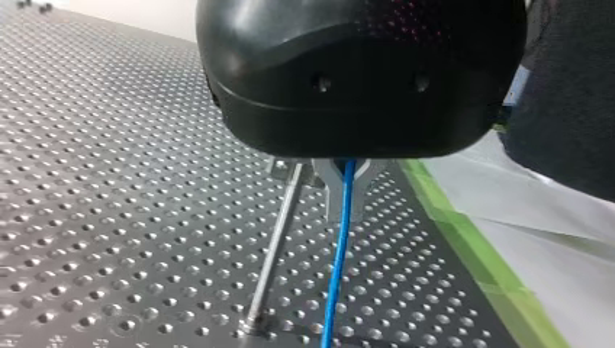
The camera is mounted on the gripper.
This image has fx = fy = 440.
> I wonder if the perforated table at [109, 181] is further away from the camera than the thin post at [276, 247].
Yes
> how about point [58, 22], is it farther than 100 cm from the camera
No
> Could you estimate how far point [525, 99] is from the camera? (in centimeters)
81.7 cm
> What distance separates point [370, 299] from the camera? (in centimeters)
31.6 cm
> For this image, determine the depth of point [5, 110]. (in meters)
0.398 m
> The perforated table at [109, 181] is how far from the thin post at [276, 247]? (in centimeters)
18.6 cm
